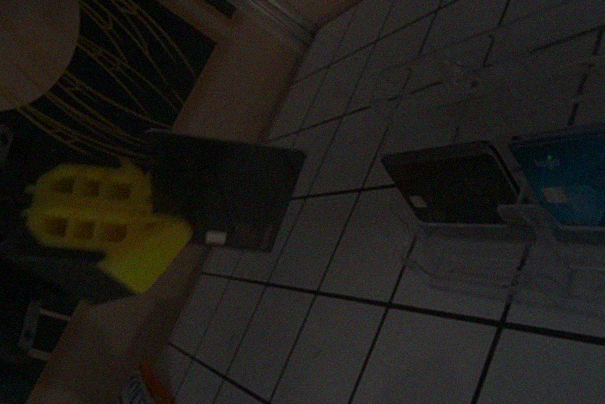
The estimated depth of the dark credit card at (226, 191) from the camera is 8in.
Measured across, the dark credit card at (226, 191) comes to 2in.
